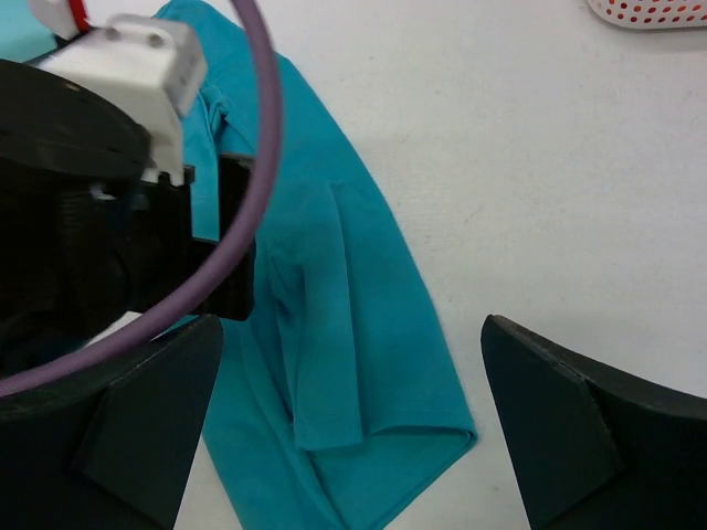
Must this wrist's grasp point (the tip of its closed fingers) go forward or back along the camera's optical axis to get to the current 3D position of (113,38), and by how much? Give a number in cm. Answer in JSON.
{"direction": "forward", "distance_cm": 3.7}

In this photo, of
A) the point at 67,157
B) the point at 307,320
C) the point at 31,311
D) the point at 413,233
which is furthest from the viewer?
the point at 413,233

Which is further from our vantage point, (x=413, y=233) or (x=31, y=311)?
(x=413, y=233)

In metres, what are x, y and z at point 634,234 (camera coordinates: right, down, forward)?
(0.213, -0.022, 0.323)

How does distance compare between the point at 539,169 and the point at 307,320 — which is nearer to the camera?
the point at 307,320

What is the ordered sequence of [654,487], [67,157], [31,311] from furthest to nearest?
[31,311]
[67,157]
[654,487]

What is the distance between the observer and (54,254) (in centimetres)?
13.0

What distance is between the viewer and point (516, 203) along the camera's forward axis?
351 millimetres

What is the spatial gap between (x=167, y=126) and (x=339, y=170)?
20.4cm

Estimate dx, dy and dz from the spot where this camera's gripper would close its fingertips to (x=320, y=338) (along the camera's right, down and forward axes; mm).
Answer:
(-19, 36, 169)

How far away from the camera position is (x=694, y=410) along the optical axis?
6.6 centimetres

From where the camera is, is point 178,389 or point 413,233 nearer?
point 178,389

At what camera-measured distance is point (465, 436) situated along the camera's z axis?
0.944ft

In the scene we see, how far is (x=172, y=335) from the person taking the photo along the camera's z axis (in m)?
0.12

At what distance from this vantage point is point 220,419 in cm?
32.2

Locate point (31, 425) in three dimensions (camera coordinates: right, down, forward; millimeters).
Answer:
(-48, 24, 64)

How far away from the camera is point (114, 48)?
18.6 centimetres

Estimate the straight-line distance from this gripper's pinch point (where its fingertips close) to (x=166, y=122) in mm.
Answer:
128

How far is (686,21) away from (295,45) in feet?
1.20

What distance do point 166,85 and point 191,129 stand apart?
26.4 centimetres

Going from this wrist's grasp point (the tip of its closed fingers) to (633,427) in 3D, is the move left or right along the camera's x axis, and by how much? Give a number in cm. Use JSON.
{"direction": "right", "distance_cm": 4.7}

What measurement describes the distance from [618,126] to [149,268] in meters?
0.38

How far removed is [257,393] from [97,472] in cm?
25.1

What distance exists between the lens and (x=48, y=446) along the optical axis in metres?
0.07

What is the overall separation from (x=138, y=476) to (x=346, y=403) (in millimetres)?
217

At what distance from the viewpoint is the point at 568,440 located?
88 mm

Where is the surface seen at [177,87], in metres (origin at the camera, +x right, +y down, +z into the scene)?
(-0.081, -0.082, 0.201)
